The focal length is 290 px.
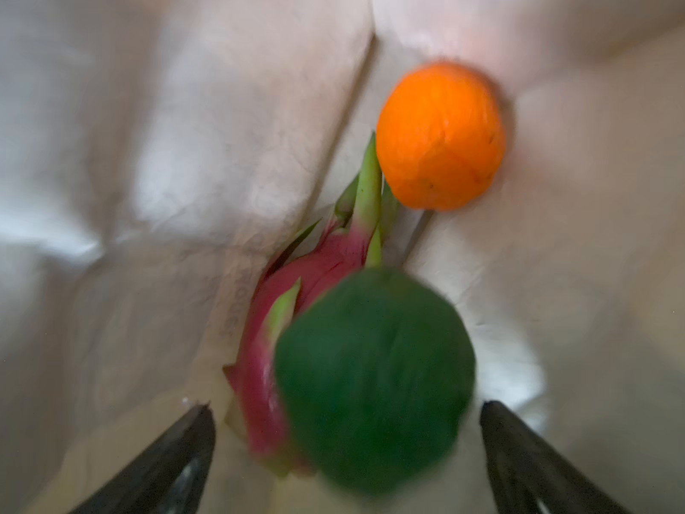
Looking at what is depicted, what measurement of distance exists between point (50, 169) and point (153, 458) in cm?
7.5

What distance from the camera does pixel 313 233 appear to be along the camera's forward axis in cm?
19.2

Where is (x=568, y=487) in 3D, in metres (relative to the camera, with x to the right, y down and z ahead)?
(0.048, 0.046, 0.060)

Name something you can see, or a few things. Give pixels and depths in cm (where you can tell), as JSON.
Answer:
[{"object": "pink dragon fruit", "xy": [262, 351], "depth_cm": 13.7}, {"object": "orange", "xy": [439, 133], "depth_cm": 12.7}, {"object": "blurred dark green fruit", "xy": [375, 378]}]

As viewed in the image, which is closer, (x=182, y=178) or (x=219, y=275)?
(x=182, y=178)

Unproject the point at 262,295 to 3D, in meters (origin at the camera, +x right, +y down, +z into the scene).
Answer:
(-0.043, 0.019, 0.156)

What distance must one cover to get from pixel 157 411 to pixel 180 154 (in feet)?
0.42

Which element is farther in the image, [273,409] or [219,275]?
[219,275]

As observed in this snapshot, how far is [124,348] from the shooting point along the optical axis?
0.14 m

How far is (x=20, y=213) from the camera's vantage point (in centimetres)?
8.0

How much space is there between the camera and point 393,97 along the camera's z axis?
141 millimetres

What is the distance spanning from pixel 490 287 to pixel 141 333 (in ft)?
0.58

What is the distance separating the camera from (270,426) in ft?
0.43

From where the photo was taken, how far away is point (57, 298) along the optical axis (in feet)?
0.33

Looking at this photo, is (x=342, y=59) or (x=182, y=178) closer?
(x=182, y=178)

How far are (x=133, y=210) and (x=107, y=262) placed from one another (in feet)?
0.07

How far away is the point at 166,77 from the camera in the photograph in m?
0.10

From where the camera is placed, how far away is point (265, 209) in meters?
0.16
